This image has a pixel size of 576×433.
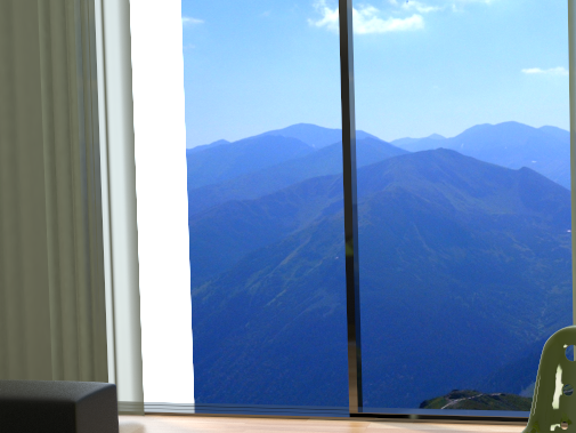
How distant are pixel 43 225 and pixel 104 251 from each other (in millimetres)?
344

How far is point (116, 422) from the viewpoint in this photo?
3004 millimetres

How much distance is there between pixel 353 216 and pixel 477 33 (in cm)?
638

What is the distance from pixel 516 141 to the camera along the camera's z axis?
10724 millimetres

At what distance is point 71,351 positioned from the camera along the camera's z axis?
527 cm

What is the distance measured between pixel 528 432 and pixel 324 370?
847 centimetres

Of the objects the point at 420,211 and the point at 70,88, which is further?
the point at 420,211

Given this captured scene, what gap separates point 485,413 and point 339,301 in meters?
6.34

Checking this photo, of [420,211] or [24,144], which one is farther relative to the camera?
[420,211]

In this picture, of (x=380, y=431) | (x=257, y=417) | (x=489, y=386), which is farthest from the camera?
(x=489, y=386)

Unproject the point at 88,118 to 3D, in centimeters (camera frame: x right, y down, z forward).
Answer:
(-99, -49, 517)

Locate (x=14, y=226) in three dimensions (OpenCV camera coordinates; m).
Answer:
(-1.40, 0.05, 5.35)

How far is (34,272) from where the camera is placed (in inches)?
209

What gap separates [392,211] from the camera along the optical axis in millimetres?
11073

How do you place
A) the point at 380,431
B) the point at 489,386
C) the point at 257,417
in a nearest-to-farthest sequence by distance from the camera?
the point at 380,431 → the point at 257,417 → the point at 489,386

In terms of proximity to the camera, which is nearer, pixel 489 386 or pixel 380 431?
pixel 380 431

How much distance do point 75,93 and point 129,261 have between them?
34.8 inches

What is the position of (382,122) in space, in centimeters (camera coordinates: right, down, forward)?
(104, -103, 1104)

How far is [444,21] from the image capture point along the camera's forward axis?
428 inches

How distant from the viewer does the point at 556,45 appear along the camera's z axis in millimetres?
10542

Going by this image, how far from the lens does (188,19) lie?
35.7 ft

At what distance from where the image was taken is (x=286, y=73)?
11.1m

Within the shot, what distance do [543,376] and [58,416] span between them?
1351 mm
